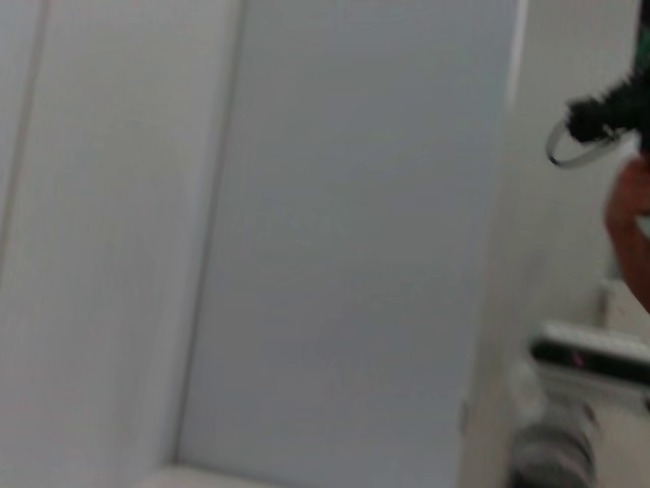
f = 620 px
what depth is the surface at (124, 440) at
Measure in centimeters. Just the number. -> 67.9
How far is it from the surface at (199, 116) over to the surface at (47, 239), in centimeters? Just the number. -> 26.5
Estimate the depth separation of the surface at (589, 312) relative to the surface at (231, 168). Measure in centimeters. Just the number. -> 58.5
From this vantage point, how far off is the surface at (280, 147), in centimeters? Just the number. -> 77.6
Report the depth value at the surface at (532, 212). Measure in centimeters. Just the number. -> 140.3
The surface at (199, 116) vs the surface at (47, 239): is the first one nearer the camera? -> no
